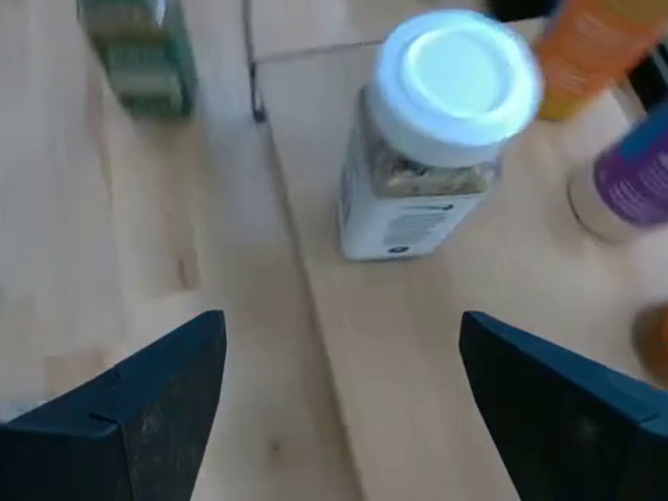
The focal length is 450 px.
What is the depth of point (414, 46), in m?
0.12
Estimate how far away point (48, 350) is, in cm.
23.7
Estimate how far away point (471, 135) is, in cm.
11.7
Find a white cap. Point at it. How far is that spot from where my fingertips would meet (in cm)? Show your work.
Where the fingertips would meet: at (346, 329), depth ≈ 10.9 cm
White cap: at (457, 82), depth ≈ 12.0 cm
Forward = object depth - fingertip depth = 12.0 - 10.9 = 1.1 cm
Right of the fingertips ≈ 3.1 cm
Down from the fingertips ≈ -6.4 cm
Straight-line distance = √(forward² + right² + down²) = √(1.1² + 3.1² + (-6.4)²) = 7.2 cm
